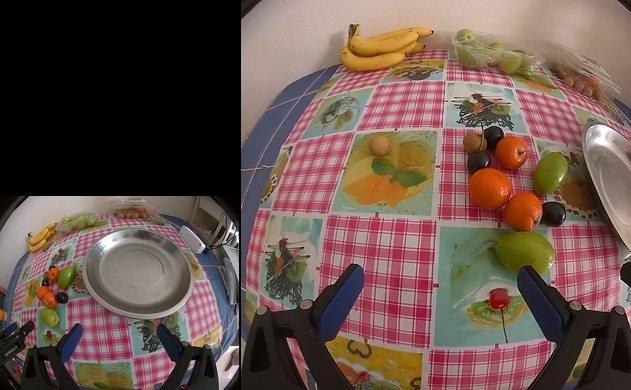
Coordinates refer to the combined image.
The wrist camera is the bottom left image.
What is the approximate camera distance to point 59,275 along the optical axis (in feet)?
0.56

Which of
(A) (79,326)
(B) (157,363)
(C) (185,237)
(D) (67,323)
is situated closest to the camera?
(A) (79,326)

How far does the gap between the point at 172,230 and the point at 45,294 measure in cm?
46.1

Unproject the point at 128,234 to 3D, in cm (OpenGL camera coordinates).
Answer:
(2.4, 17.5, -20.6)

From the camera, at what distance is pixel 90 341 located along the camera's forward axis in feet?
0.50

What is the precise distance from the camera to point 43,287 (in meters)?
0.17

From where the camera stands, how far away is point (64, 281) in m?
0.17

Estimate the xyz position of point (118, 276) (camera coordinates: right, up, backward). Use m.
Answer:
(-0.002, 0.047, -0.189)

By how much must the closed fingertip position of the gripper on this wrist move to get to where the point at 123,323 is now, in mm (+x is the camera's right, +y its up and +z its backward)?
(7, -7, -30)

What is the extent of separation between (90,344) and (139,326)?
3.73 inches

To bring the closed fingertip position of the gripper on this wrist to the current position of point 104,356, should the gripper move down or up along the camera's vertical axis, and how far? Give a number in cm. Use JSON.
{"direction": "down", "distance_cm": 6.8}

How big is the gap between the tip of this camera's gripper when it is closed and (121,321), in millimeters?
31

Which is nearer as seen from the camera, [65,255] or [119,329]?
[119,329]

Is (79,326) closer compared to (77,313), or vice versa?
(79,326)

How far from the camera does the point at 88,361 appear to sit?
0.14m

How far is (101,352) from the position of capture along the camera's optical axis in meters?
0.14

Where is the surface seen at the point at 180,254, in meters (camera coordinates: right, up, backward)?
(0.148, 0.106, -0.167)

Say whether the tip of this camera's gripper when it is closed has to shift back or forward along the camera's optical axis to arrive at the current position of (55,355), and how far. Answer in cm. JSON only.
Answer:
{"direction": "back", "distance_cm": 8.1}

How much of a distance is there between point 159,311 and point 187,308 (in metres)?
0.09

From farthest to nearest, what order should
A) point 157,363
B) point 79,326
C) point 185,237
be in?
point 185,237, point 157,363, point 79,326

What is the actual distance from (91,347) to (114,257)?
0.20 m

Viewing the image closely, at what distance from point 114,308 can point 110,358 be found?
3.63 inches

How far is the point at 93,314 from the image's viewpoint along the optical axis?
0.17m

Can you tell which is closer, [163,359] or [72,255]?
[163,359]

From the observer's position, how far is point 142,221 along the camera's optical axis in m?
0.26

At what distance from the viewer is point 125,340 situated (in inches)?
5.84

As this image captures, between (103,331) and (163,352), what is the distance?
118mm
